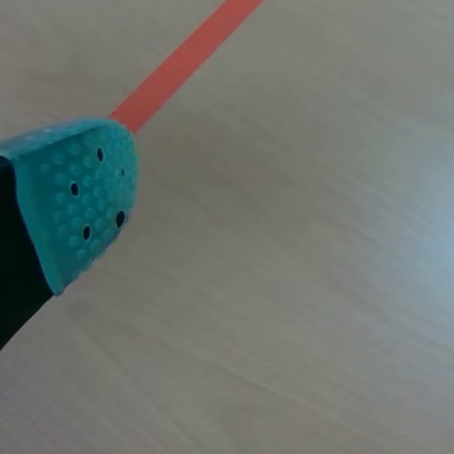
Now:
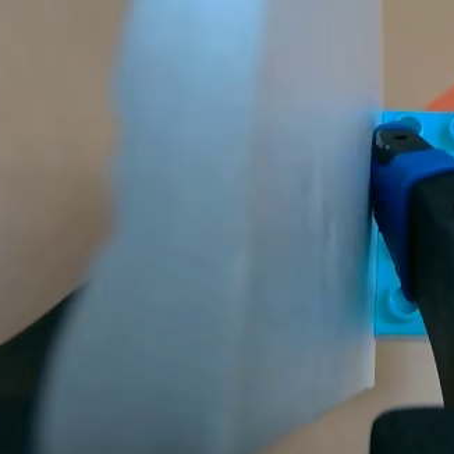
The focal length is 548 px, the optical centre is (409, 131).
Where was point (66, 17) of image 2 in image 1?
out of view
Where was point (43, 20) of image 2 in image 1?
out of view
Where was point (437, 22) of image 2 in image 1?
out of view
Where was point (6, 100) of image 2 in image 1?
out of view
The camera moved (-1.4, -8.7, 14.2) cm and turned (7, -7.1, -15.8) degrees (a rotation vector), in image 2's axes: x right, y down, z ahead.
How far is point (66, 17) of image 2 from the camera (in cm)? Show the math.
Match in image 1: out of view, so can't triangulate
Depth: about 26.5 cm
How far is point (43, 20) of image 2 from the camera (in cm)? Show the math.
Match in image 1: out of view, so can't triangulate
Depth: about 26.2 cm
